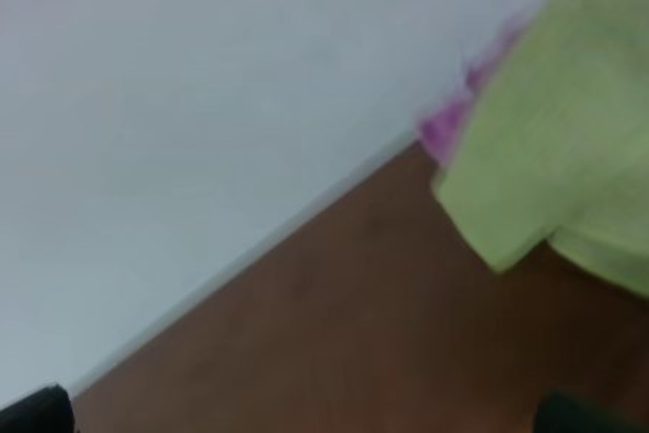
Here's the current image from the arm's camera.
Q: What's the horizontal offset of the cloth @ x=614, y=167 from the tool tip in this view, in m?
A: right by 0.190
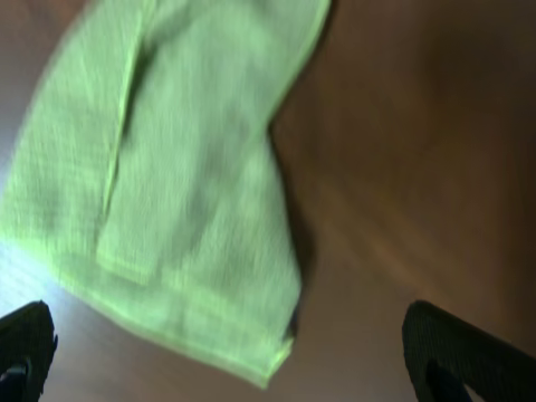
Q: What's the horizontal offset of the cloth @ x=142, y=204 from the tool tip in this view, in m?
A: left by 0.047
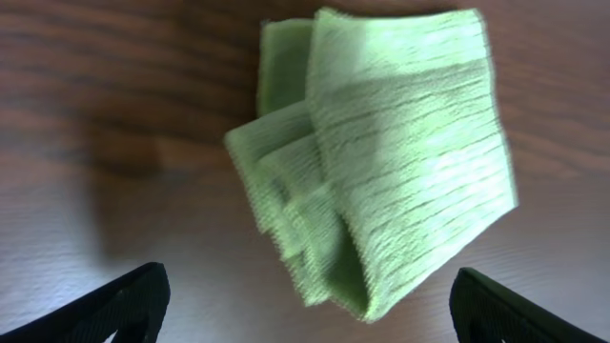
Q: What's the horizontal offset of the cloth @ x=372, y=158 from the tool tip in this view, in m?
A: right by 0.028
